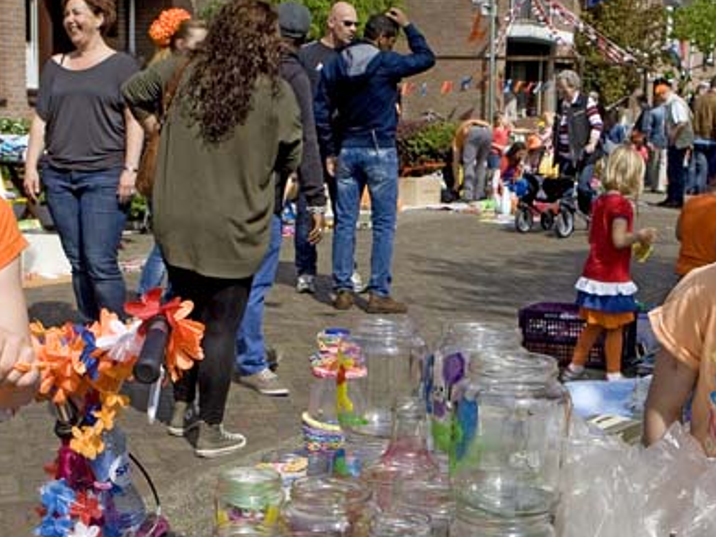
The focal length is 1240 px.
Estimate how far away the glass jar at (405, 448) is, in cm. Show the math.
Opposite edges: (417, 399), (378, 510)
Physical size ≈ 22.2 cm
Apparent size = sqrt((417 - 378)^2 + (510 - 399)^2) = 118 px
Depth = focal length * physical size / apparent size = 1240 * 22.2 / 118 = 233.3 cm
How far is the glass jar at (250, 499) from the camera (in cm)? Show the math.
Opposite edges: (215, 496), (284, 495)
Physical size ≈ 12.3 cm
Apparent size = sqrt((284 - 215)^2 + (496 - 495)^2) = 69 px
Depth = focal length * physical size / apparent size = 1240 * 12.3 / 69 = 221.0 cm
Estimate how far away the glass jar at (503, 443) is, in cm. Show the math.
Opposite edges: (510, 351), (510, 516)
Physical size ≈ 31.3 cm
Apparent size = 516 - 351 = 165 px
Depth = focal length * physical size / apparent size = 1240 * 31.3 / 165 = 235.2 cm
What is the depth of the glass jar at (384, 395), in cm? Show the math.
Opposite edges: (374, 315), (358, 474)
Physical size ≈ 40.9 cm
Apparent size = sqrt((374 - 358)^2 + (474 - 315)^2) = 160 px
Depth = focal length * physical size / apparent size = 1240 * 40.9 / 160 = 317.0 cm
